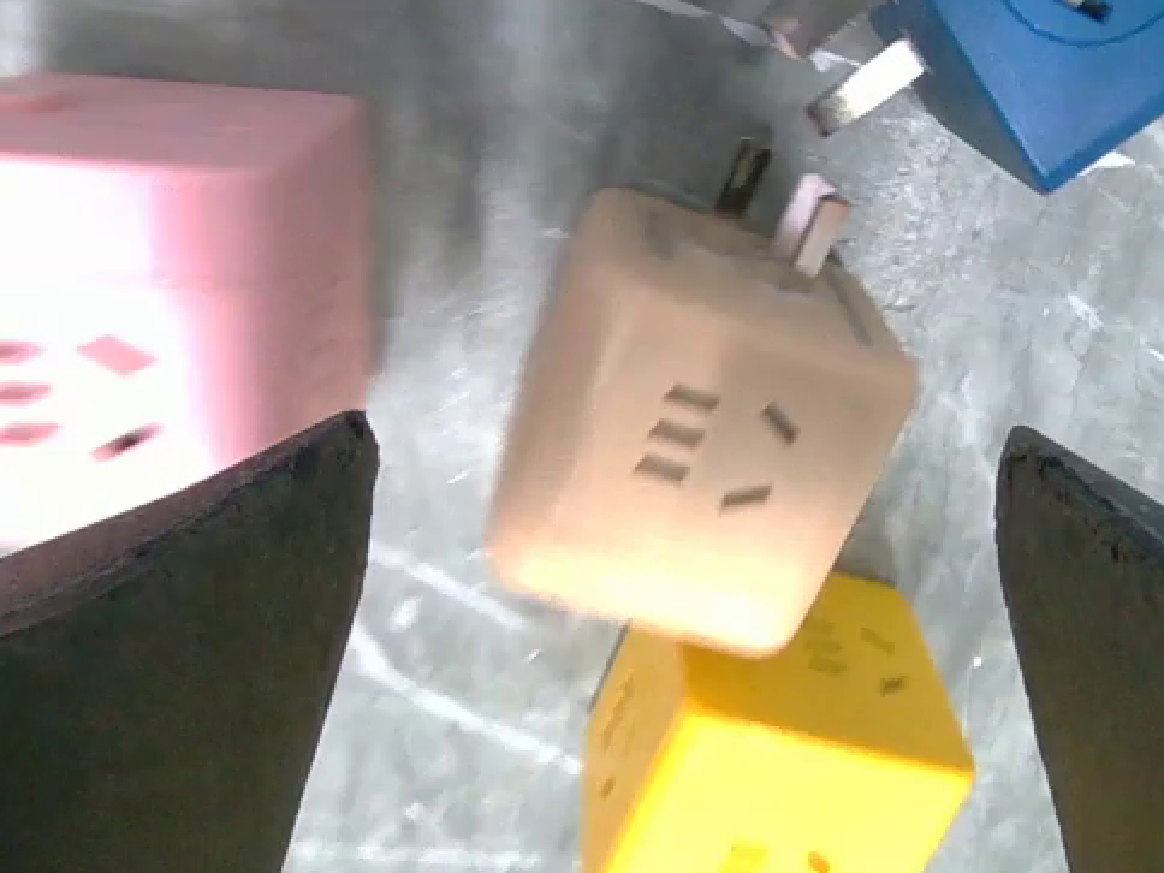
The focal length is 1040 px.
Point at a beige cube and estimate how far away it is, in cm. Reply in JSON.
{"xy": [720, 371], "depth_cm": 15.5}
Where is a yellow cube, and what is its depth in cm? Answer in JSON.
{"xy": [778, 768], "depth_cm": 18.4}
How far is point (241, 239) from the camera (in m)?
0.139
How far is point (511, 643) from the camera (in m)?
0.239
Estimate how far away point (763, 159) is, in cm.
20.2
